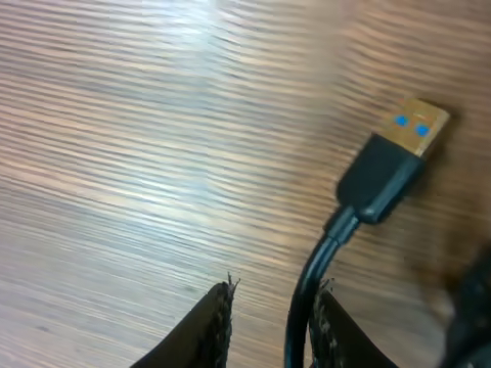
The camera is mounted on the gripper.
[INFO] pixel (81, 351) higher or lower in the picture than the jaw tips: Lower
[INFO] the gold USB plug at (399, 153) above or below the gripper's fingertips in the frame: Above
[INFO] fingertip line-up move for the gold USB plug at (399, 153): Right 3.3 centimeters and up 4.2 centimeters
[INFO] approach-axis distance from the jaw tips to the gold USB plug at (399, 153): 1.0 centimeters
